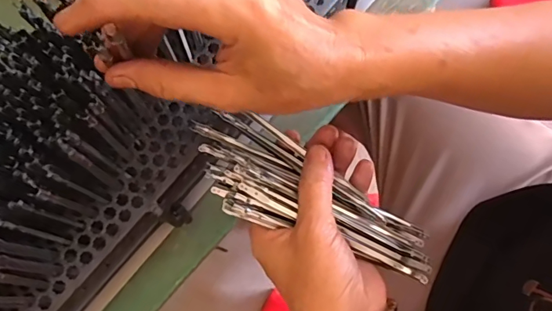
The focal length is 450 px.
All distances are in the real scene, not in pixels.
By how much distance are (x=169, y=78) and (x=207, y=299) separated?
2.608 feet

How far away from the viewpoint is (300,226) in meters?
0.265

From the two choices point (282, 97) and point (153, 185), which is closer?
point (282, 97)

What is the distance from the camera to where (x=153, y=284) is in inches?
14.41

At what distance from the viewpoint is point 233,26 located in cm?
18.9

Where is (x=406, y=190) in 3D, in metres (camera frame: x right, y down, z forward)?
(0.132, 0.035, 0.457)

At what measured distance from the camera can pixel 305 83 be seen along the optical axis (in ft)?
0.728

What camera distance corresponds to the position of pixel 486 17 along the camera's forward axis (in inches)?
10.74

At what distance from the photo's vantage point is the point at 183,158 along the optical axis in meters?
0.310

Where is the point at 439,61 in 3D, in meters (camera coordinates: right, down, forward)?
(0.089, -0.051, 0.247)

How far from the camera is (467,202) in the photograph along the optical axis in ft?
1.446

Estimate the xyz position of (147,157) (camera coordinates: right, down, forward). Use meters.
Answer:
(-0.088, 0.001, 0.311)

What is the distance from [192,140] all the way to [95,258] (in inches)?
3.90

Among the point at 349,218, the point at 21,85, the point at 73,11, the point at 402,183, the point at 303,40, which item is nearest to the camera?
the point at 73,11

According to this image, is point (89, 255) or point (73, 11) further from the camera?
point (89, 255)

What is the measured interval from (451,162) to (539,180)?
0.078m

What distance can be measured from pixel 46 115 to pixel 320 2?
212 mm

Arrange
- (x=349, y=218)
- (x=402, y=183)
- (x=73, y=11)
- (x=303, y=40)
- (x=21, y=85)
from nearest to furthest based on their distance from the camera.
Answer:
(x=73, y=11)
(x=303, y=40)
(x=21, y=85)
(x=349, y=218)
(x=402, y=183)

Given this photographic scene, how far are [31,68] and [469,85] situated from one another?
0.253 metres

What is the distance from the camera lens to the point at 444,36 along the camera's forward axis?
255mm

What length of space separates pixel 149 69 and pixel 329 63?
88 mm

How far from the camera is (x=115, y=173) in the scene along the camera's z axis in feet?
1.007

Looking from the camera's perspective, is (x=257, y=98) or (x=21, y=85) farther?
(x=21, y=85)
